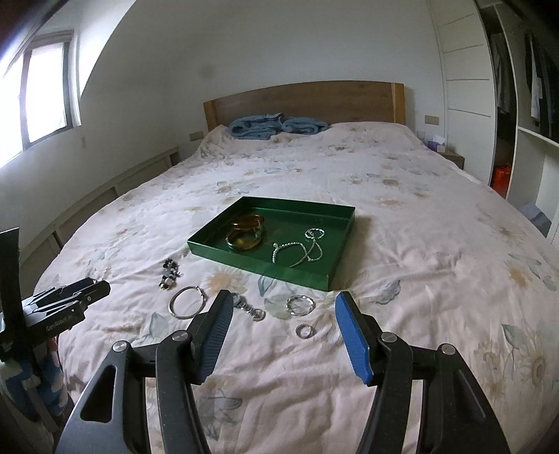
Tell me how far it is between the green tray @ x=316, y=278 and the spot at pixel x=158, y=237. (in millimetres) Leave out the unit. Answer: 440
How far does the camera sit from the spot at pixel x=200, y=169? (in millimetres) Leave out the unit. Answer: 1114
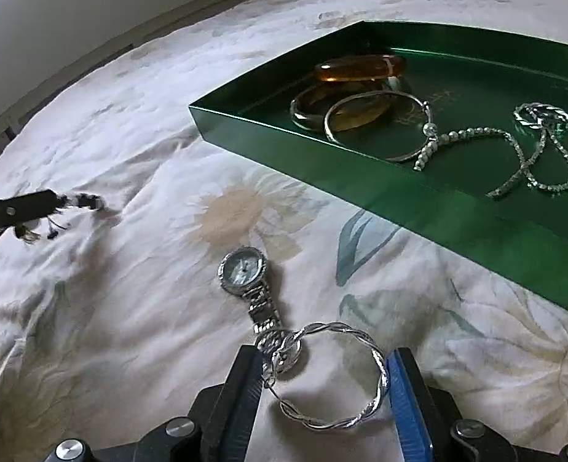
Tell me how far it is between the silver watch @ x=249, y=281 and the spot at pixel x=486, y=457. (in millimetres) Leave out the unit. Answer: 125
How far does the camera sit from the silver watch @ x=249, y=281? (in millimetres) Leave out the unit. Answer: 169
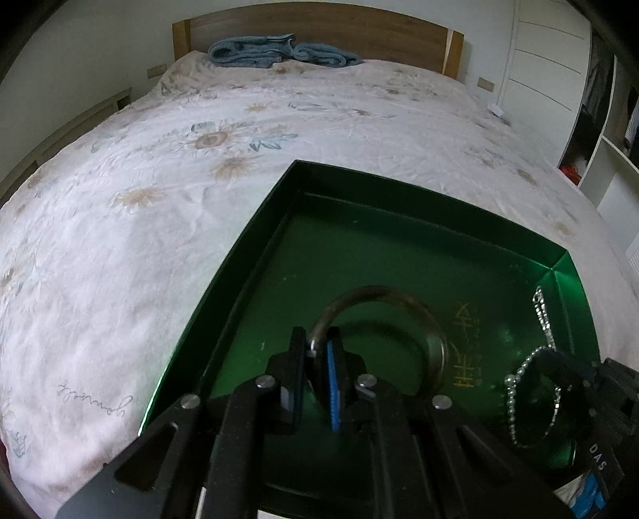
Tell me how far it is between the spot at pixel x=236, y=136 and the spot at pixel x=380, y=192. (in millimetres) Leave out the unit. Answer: 240
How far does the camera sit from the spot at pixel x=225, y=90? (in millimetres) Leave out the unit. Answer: 621
